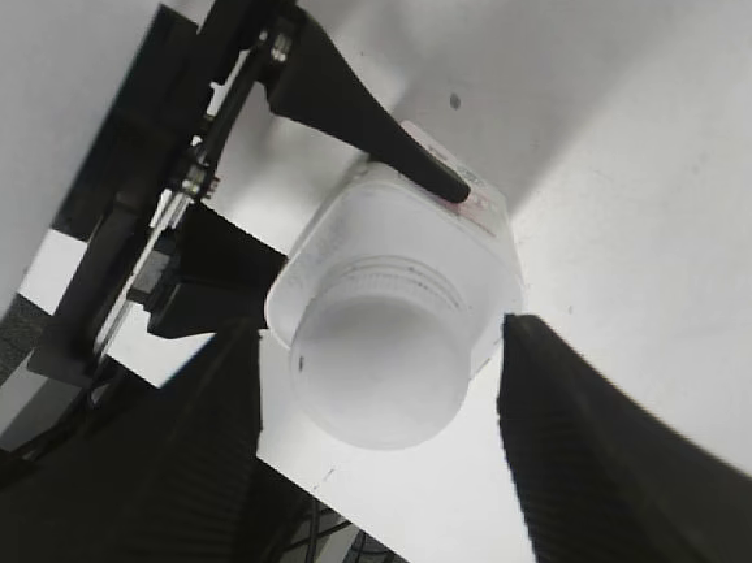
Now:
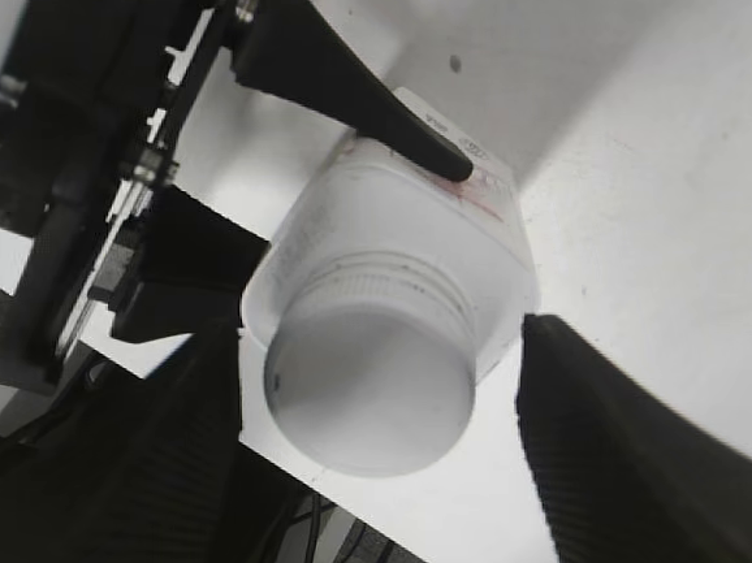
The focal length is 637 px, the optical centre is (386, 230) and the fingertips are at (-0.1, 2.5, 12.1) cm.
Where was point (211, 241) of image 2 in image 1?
[236, 252]
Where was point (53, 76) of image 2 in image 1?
[124, 103]
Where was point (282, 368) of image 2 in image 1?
[307, 351]
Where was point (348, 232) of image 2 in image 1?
[362, 239]
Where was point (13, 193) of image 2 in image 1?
[80, 200]
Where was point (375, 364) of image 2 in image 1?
[386, 348]
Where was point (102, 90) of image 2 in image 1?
[159, 116]
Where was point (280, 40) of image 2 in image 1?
[310, 75]
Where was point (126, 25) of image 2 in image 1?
[182, 62]
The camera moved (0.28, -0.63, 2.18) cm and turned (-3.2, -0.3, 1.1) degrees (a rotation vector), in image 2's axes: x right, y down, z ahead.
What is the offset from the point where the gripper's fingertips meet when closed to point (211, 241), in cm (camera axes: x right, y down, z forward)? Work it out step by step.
Match in image 1: (236, 252)
Lens distortion: small
With the camera's turn undone = (236, 252) rotated by (3.2, 0.3, -1.1) degrees = (240, 219)
Disparity in x = 240 − 211 = 29 px
Pixels from centre = 240 − 386 = -146 px
Depth = (focal length × move right − pixels from centre × move ahead) ÷ disparity = (637 × 0.28 − (-146) × 2.18) ÷ 29 = (178.36 − (-318.28)) ÷ 29 = 496.64 ÷ 29 = 17.1 cm
Right of the camera = (x − centre x) × depth ÷ focal length = (211 − 386) × 17.1 ÷ 637 = -4.7 cm
Down from the camera = (y − centre y) × depth ÷ focal length = (241 − 230) × 17.1 ÷ 637 = 0.3 cm
Offset = (right, down, depth) − fingertips = (-4.7, 0.3, 17.1) − (-0.1, 2.5, 12.1) = (-4.6, -2.2, 5.0) cm
Between the fingers? no
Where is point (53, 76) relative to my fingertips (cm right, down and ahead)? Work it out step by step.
Match in image 1: (124, 103)
Lens distortion: small
With the camera's turn undone = (124, 103) rotated by (3.2, 0.3, -1.1) degrees = (122, 71)
Disparity in x = 122 − 53 = 69 px
Pixels from centre = 122 − 386 = -264 px
Depth = (focal length × move right − pixels from centre × move ahead) ÷ disparity = (637 × 0.28 − (-264) × 2.18) ÷ 69 = (178.36 − (-575.52)) ÷ 69 = 753.88 ÷ 69 = 10.9 cm
Right of the camera = (x − centre x) × depth ÷ focal length = (53 − 386) × 10.9 ÷ 637 = -5.7 cm
Down from the camera = (y − centre y) × depth ÷ focal length = (76 − 230) × 10.9 ÷ 637 = -2.6 cm
Offset = (right, down, depth) − fingertips = (-5.7, -2.6, 10.9) − (-0.1, 2.5, 12.1) = (-5.6, -5.1, -1.2) cm
Between the fingers? no
